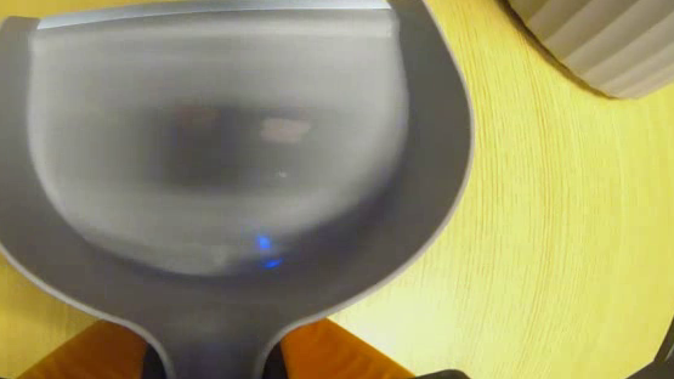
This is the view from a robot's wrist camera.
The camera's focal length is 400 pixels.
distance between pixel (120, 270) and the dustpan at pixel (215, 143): 72 millimeters
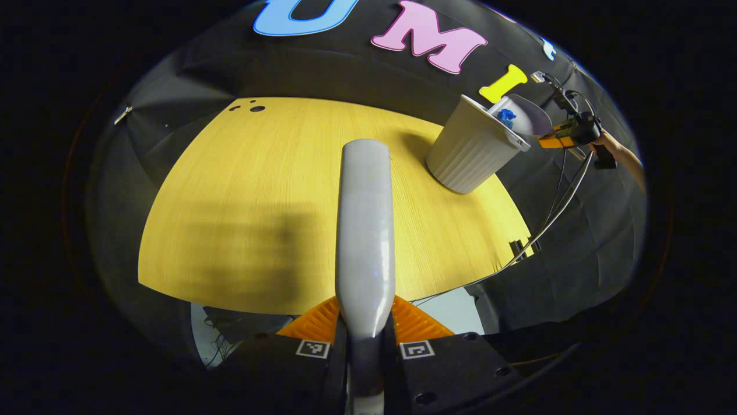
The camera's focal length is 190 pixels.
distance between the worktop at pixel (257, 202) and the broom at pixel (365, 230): 257 millimeters
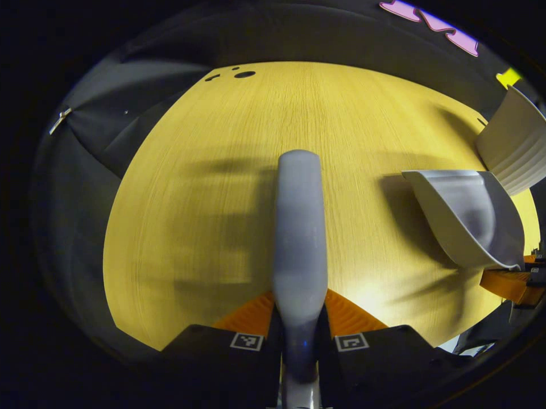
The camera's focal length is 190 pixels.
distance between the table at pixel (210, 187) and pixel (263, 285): 139 millimeters
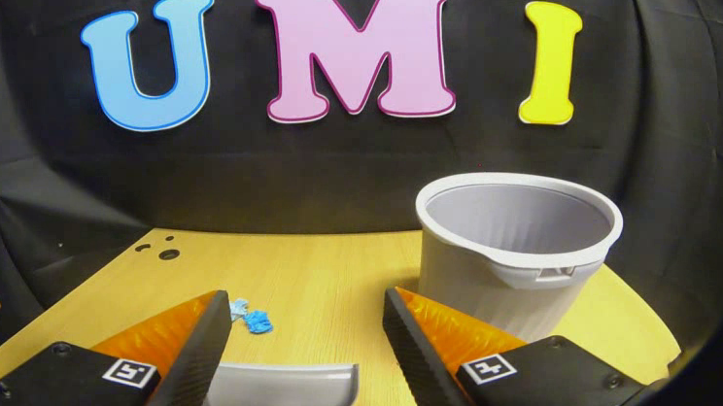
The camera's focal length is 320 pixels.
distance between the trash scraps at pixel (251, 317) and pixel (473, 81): 596 millimeters
